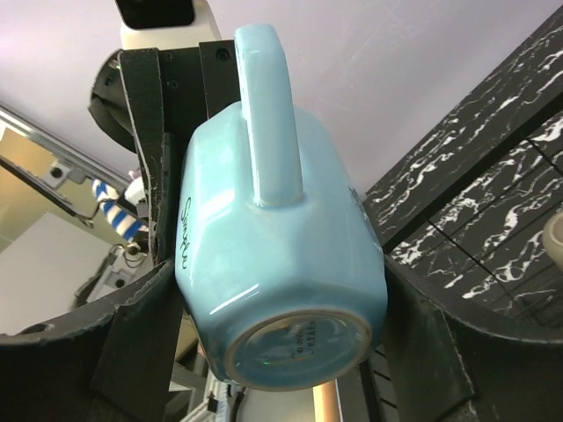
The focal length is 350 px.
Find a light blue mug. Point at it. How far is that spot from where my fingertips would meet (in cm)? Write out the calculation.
Where the fingertips would meet: at (280, 259), depth ~ 14.9 cm
Light blue mug: at (280, 277), depth ~ 9.2 cm
Forward = object depth - fingertip depth = 9.2 - 14.9 = -5.7 cm
Right of the fingertips ~ 0.0 cm
Down from the fingertips ~ -0.3 cm
Total distance = sqrt(forward**2 + right**2 + down**2) = sqrt((-5.7)**2 + 0.0**2 + (-0.3)**2) = 5.7 cm
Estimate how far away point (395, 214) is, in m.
0.650
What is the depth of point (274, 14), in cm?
62.9
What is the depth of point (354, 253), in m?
0.104
